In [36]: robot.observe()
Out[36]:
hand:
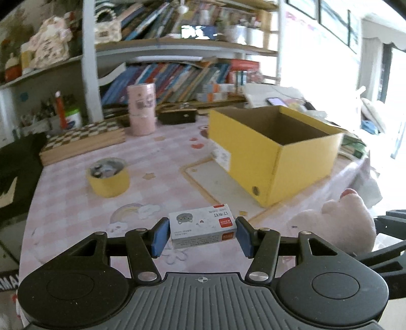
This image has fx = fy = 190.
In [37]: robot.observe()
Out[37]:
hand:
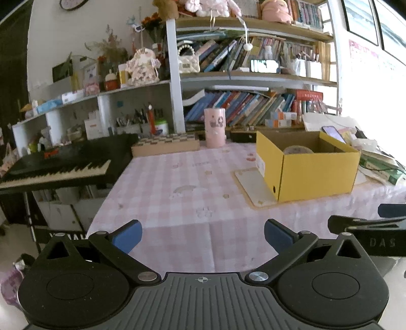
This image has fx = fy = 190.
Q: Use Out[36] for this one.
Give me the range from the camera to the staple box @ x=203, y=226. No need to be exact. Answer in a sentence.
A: The estimated depth of the staple box @ x=203, y=226 from the camera is 138 millimetres.
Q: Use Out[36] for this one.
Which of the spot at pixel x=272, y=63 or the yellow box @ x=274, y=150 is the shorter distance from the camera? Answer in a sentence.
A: Looking at the spot at pixel x=272, y=63 and the yellow box @ x=274, y=150, the camera sits closer to the yellow box @ x=274, y=150.
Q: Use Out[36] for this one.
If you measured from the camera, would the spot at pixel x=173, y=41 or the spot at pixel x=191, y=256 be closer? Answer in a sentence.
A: In the comparison between the spot at pixel x=173, y=41 and the spot at pixel x=191, y=256, the closer to the camera is the spot at pixel x=191, y=256.
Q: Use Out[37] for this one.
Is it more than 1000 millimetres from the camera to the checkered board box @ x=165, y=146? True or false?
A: false
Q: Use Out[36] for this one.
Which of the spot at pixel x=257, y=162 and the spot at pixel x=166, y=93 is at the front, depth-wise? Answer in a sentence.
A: Checking the spot at pixel x=257, y=162 against the spot at pixel x=166, y=93, the one with less depth is the spot at pixel x=257, y=162.
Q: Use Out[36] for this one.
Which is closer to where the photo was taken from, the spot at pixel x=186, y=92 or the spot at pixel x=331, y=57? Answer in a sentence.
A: Between the spot at pixel x=331, y=57 and the spot at pixel x=186, y=92, the nearer to the camera turns out to be the spot at pixel x=186, y=92.
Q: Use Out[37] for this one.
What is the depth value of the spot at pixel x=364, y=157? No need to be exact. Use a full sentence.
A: The distance between the camera and the spot at pixel x=364, y=157 comes out to 539 millimetres.
